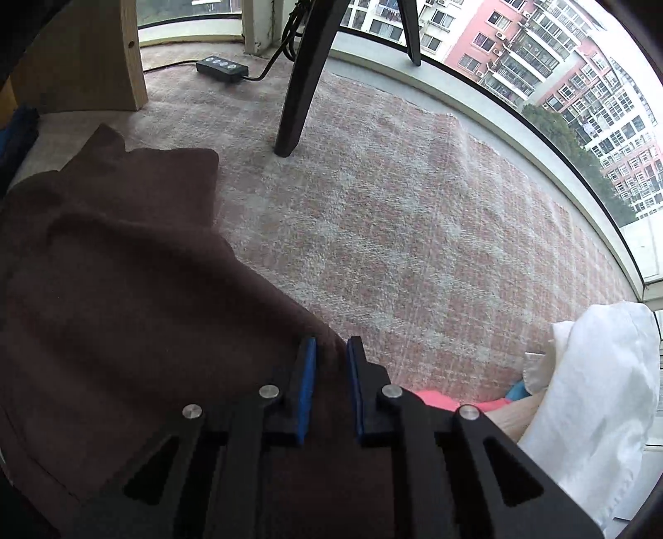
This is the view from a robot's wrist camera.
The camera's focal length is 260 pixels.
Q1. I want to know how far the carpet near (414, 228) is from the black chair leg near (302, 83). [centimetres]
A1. 13.3 cm

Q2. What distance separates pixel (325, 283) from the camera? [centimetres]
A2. 17.0 cm

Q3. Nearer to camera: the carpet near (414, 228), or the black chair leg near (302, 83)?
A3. The black chair leg

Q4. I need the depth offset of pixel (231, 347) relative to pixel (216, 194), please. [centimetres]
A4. -4.4 cm

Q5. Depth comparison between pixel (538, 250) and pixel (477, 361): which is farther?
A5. Pixel (538, 250)

